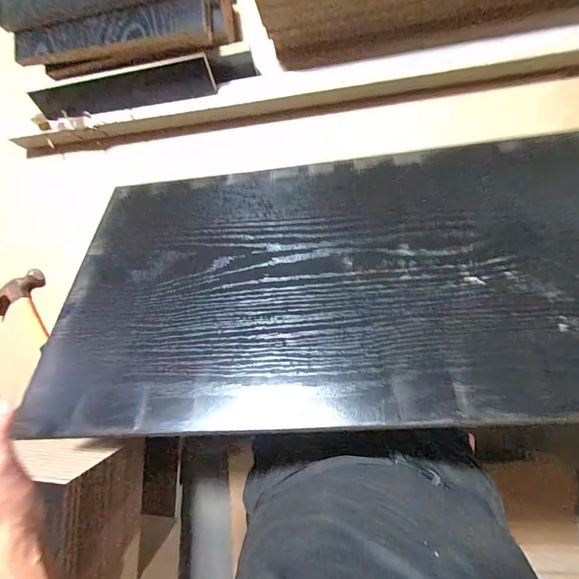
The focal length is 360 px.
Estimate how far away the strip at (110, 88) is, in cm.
54.9
